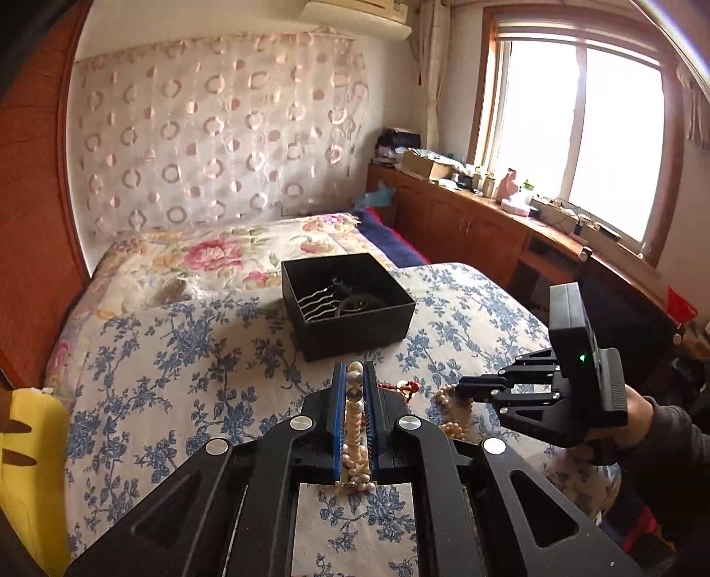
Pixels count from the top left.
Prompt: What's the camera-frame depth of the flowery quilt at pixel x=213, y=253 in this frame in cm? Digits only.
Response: 105.5

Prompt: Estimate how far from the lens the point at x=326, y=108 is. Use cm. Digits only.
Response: 171.0

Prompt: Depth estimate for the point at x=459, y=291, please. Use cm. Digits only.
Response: 44.5

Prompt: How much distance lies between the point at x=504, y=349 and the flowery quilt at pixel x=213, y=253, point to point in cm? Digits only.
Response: 112.3

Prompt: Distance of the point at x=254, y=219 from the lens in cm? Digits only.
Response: 200.1

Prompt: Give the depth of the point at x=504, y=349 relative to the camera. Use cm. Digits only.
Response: 33.5

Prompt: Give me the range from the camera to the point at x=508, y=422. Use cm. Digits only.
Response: 19.4

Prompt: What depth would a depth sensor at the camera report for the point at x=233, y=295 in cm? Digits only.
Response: 36.6

